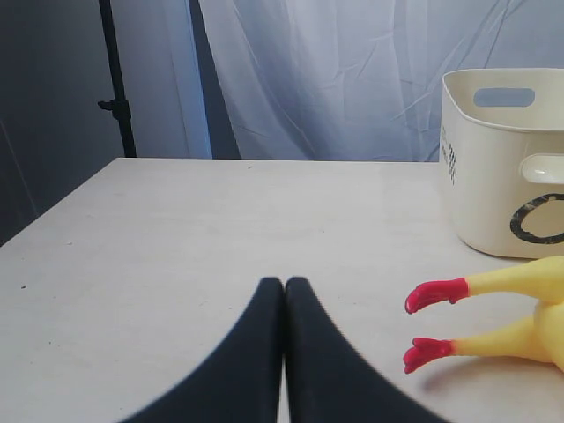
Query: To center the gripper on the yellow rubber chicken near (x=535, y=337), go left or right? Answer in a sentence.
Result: To line up with the yellow rubber chicken near (x=535, y=337), the gripper must shift right.
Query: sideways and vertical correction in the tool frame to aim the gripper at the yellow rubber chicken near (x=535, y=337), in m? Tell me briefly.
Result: Shift 0.182 m to the right and 0.137 m down.
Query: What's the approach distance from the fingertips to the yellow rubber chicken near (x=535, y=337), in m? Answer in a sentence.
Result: Projected onto the approach axis, the distance from the fingertips to the yellow rubber chicken near (x=535, y=337) comes to 0.158 m.
